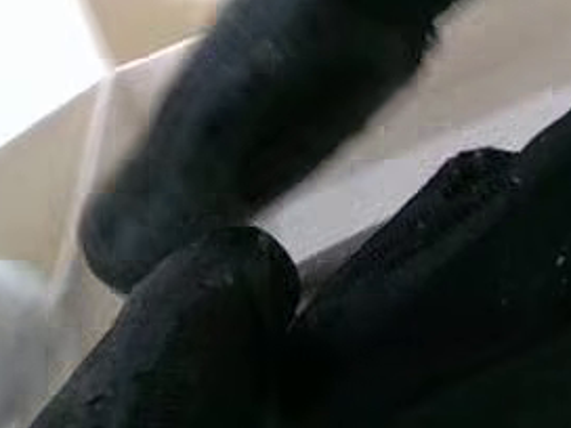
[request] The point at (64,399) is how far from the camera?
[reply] ~72 millimeters
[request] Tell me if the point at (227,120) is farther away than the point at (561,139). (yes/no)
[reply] yes
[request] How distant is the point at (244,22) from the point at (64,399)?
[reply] ~48 millimeters
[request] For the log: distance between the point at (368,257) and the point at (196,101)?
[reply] ~29 millimeters
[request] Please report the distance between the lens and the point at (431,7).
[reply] ~90 millimeters
